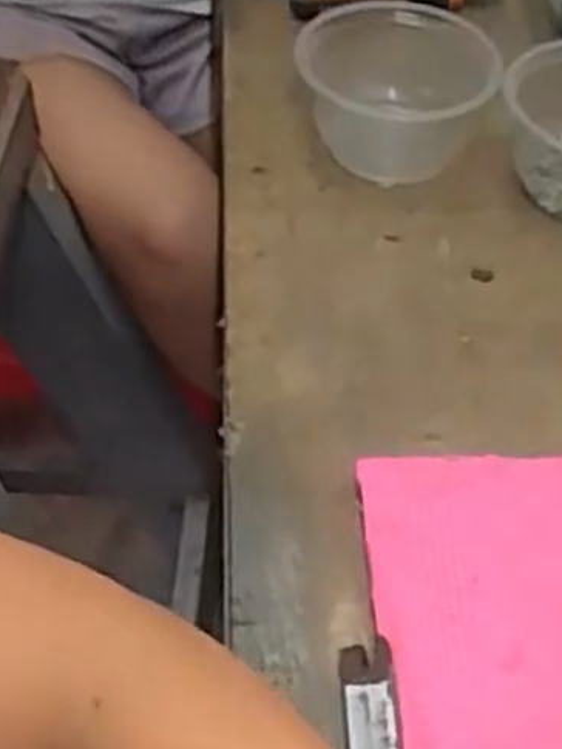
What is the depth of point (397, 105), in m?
0.598
